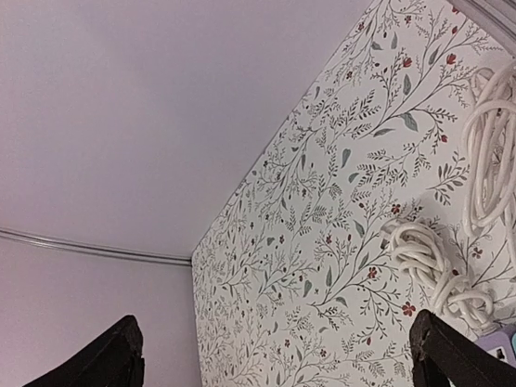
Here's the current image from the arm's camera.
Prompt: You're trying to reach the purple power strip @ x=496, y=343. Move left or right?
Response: Right.

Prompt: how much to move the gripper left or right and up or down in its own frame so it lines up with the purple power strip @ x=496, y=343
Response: 0.194 m to the right, then 0.132 m down.

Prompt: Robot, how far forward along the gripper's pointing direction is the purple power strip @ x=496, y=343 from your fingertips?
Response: About 0.055 m.

